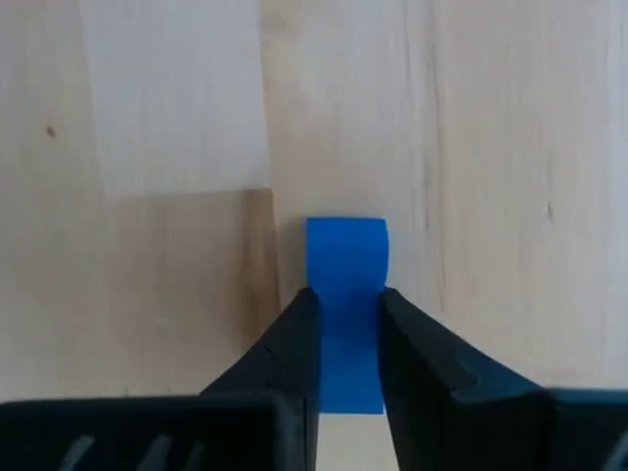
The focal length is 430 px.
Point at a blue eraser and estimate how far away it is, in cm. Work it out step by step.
Location: (346, 240)
Opposite edges: (347, 217), (347, 412)
Size in the image = 412 − 217 = 195 px
Real size ≈ 4.4 cm
Distance = focal length × real size ÷ size in the image = 430 × 4.4 ÷ 195 = 9.7 cm
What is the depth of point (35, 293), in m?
0.109
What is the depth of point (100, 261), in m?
0.109
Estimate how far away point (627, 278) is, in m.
0.115
